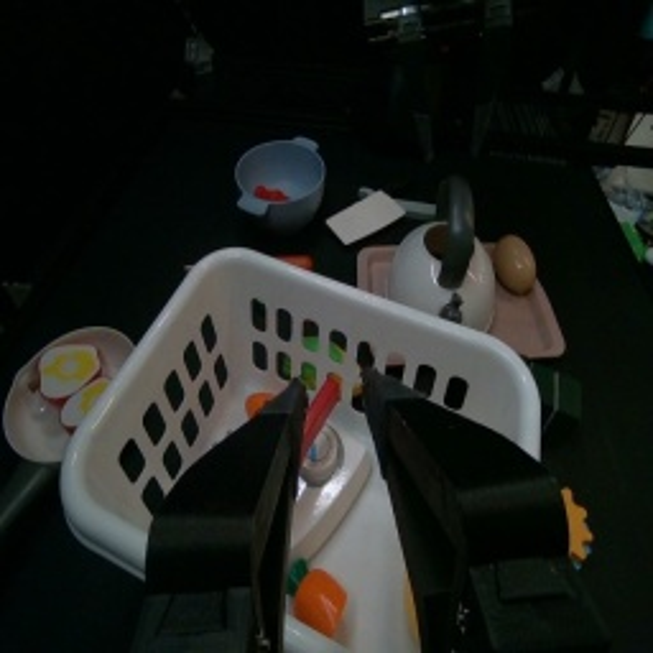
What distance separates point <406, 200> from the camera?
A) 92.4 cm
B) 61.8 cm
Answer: B) 61.8 cm
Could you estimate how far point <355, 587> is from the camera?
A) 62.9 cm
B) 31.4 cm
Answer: B) 31.4 cm
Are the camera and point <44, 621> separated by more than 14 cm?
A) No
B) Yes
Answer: B) Yes
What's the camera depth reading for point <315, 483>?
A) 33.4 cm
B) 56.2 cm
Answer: A) 33.4 cm
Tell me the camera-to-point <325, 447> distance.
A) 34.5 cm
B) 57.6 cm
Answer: A) 34.5 cm
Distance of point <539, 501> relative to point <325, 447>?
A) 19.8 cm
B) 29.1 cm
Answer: B) 29.1 cm
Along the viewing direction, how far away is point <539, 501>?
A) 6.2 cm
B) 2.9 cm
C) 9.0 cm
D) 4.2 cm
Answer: A) 6.2 cm
